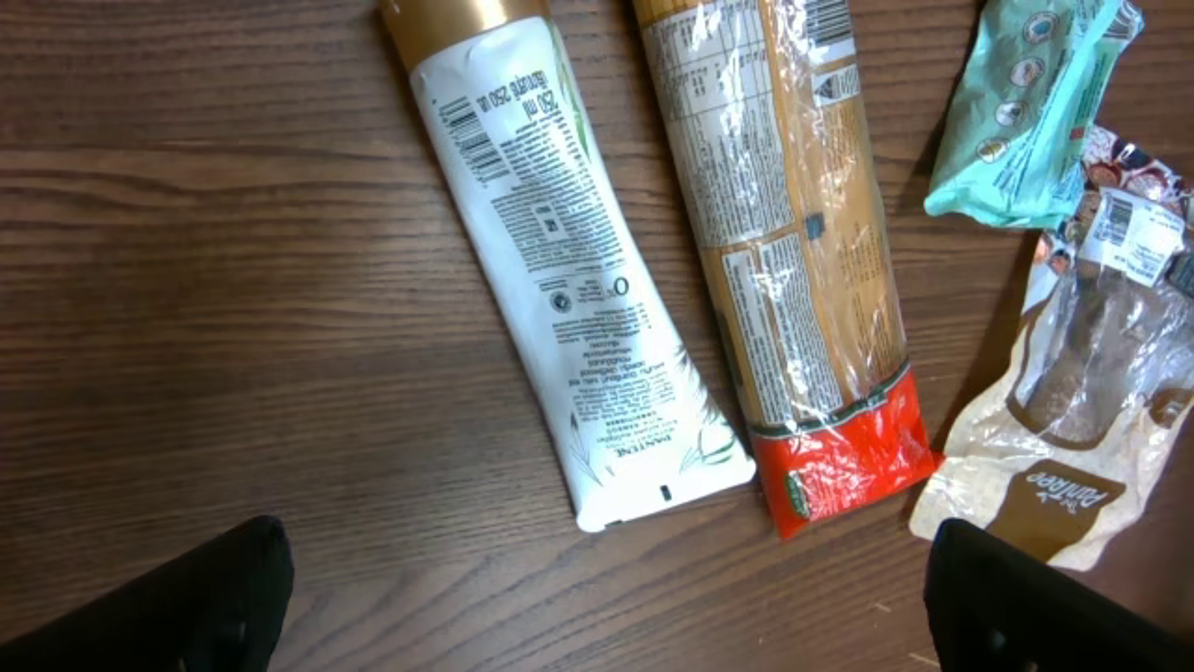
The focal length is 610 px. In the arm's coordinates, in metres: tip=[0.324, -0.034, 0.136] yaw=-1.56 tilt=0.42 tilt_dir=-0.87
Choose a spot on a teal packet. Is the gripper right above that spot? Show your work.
Teal packet: pixel (1051, 43)
Going straight down, the gripper lands at: (471, 356)
Offset right in the picture ≈ 0.247 m
Offset up in the picture ≈ 0.129 m
Picture right, in the arm's axes = (cos(yaw), sin(yaw)) = (cos(-1.56), sin(-1.56)) = (0.011, -1.000)
Picture up, in the arm's axes = (-sin(yaw), cos(yaw)) = (1.000, 0.011)
Move = offset right × picture right + offset up × picture up = 0.247 × (0.011, -1.000) + 0.129 × (1.000, 0.011) = (0.132, -0.246) m
Goal = tip + move = (0.324, -0.034) + (0.132, -0.246) = (0.456, -0.280) m
Distance to move = √(0.132² + (-0.246)²) = 0.279 m
Lined up (within 0.02 m)? 0.279 ≥ 0.02, so no
